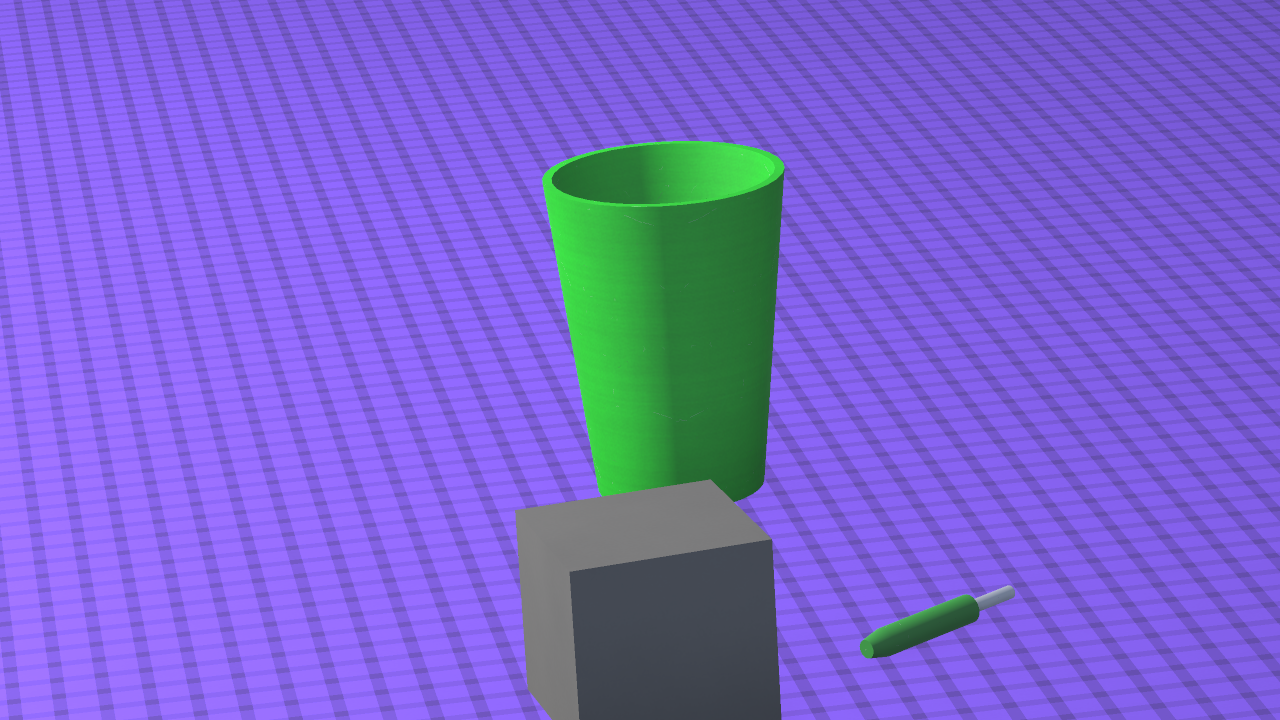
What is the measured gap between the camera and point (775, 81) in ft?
6.43

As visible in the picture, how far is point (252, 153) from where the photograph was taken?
1897 millimetres

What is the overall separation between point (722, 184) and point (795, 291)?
199 mm

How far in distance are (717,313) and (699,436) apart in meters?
0.04

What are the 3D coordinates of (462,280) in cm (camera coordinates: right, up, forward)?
(-6.6, 2.9, 170.5)

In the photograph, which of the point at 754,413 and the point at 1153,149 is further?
the point at 1153,149

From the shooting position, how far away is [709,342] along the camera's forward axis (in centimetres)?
142.8

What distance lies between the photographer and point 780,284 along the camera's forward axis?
1677mm

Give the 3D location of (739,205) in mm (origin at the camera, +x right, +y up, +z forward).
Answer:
(31, 47, 1415)

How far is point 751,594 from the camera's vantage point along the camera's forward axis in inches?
49.77

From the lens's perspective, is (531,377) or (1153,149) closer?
(531,377)

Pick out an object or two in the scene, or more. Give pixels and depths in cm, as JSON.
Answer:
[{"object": "block", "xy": [649, 607], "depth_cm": 125.6}]

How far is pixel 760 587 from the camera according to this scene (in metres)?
1.26

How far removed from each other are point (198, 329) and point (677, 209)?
0.31 m

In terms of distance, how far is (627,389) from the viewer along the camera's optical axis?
143.6 centimetres

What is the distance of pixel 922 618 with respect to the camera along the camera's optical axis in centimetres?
132.6

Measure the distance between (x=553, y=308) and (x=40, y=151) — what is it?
1.126 feet

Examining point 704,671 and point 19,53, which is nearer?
point 704,671
